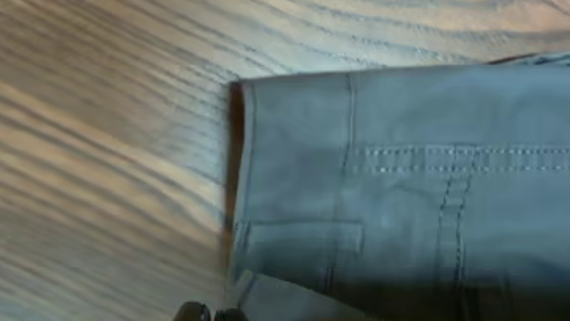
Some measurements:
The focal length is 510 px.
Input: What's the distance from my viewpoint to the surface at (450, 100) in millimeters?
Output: 207
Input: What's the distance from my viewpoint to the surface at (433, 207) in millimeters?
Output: 211
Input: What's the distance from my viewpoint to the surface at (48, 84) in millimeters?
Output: 178
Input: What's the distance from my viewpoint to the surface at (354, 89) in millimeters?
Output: 198
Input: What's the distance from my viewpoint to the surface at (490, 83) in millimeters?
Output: 211
